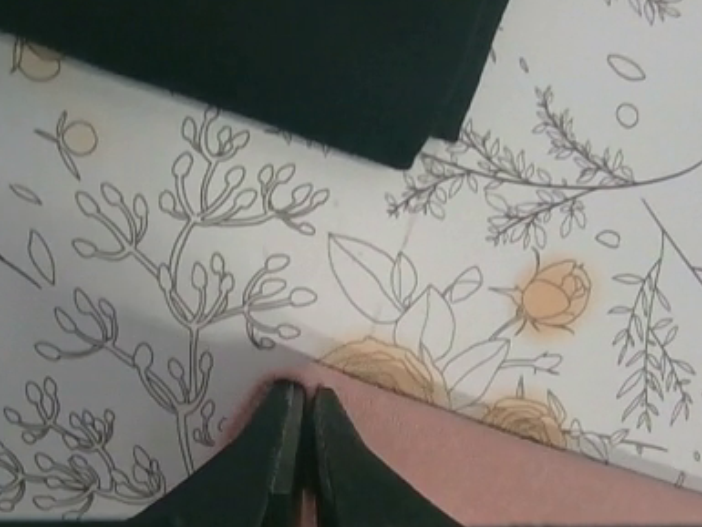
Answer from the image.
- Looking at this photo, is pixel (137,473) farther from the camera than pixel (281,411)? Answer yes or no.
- Yes.
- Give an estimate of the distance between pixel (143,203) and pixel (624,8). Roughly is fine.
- I'd say 123 mm.
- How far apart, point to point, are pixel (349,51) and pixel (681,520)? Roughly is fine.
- The distance is about 154 mm.
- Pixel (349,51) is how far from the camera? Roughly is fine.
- Its depth is about 146 mm.
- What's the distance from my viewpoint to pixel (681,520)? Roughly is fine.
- Its depth is about 196 mm.
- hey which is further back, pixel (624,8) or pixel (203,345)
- I think pixel (624,8).
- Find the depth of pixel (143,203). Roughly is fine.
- 150 mm from the camera.
